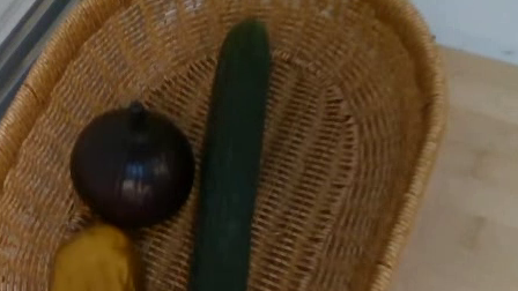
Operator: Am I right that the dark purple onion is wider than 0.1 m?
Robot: No
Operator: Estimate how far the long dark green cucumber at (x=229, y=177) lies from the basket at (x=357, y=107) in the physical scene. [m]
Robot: About 0.119 m
